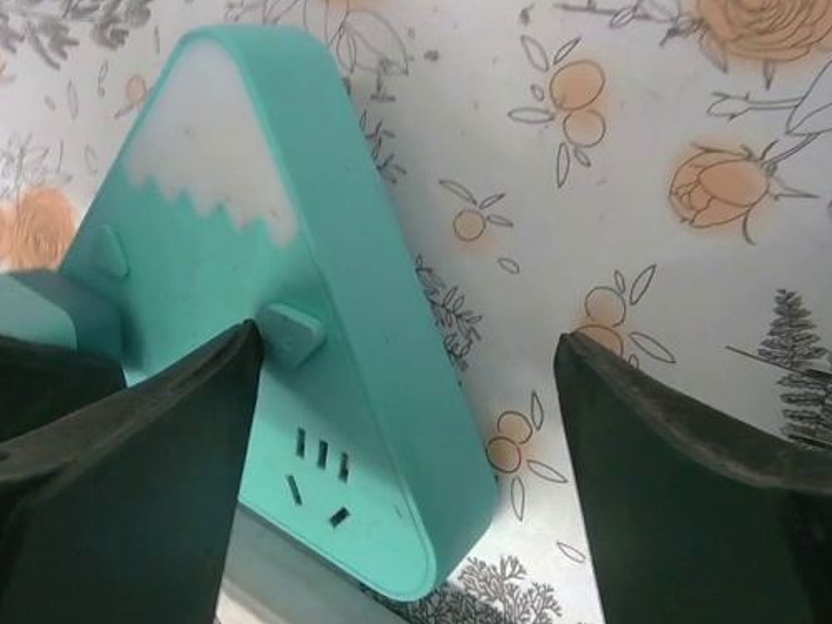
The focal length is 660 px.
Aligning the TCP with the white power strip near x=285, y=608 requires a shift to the left.
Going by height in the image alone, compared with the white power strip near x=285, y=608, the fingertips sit higher.
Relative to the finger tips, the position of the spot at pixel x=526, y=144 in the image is higher.
